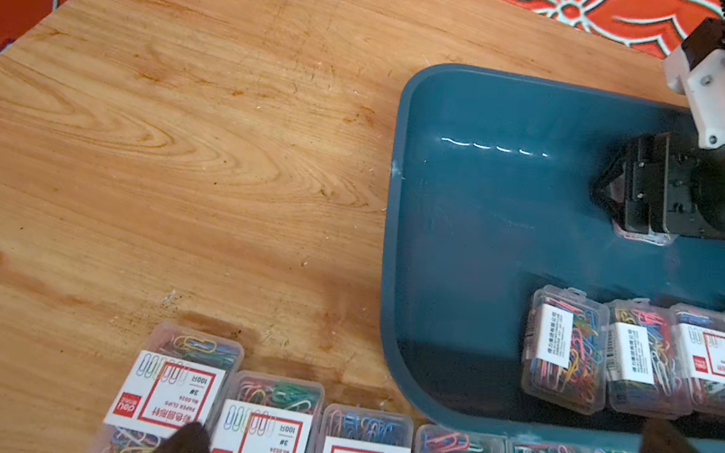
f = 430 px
Taking depth into account, what's the distance between pixel (81, 328) and pixel (665, 307)? Roughly is fine.
Answer:
Roughly 16 in.
Pixel (210, 182) vs pixel (81, 328): is the first one farther from the camera? True or false?
Answer:
True.
Find the distance between pixel (366, 281) and the camera. Roughly is fine.
Answer:
Roughly 12 in.
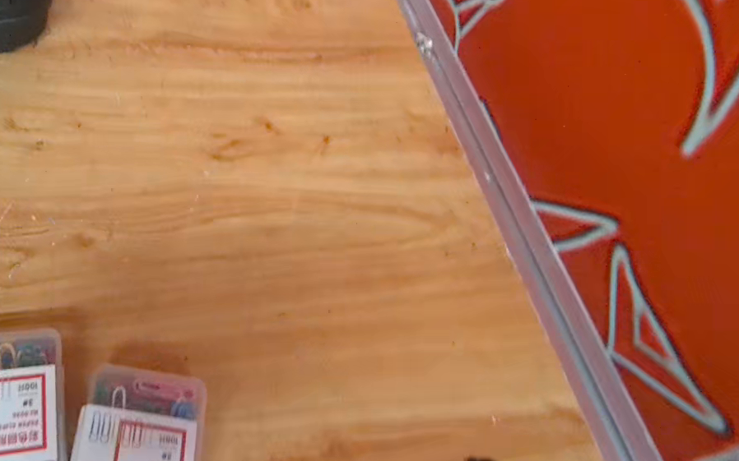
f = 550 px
Taking depth into account, what's the distance between pixel (203, 140) and pixel (350, 382)? Roughly is fine.
Answer:
Roughly 6 in.
Pixel (350, 382) vs pixel (553, 196): is the first one farther from the camera? True or false?
Answer:
False.
Find the distance between pixel (471, 439) and the camera. Roughly is fine.
Answer:
Roughly 13 in.
